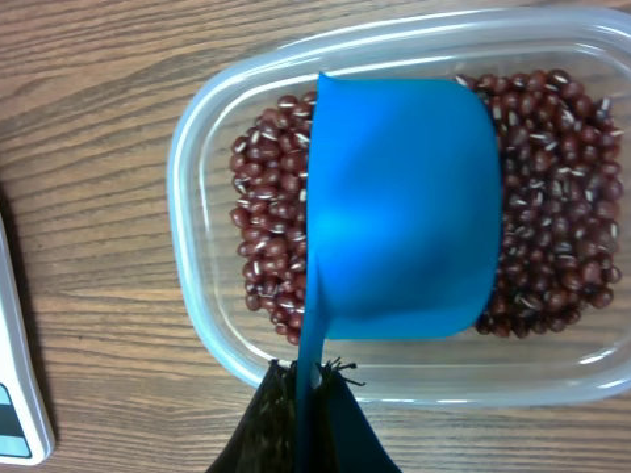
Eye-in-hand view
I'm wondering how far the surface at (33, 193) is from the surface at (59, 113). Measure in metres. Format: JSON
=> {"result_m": 0.050}
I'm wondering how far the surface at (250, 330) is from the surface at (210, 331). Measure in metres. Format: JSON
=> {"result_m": 0.080}
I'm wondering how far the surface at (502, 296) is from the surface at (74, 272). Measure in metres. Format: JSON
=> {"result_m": 0.227}
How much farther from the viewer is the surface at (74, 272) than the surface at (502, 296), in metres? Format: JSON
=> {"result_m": 0.096}
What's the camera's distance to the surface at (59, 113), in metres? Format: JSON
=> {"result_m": 0.229}
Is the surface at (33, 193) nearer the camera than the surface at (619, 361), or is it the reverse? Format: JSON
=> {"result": "surface at (619, 361)"}
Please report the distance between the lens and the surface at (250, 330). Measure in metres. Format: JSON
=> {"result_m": 0.228}
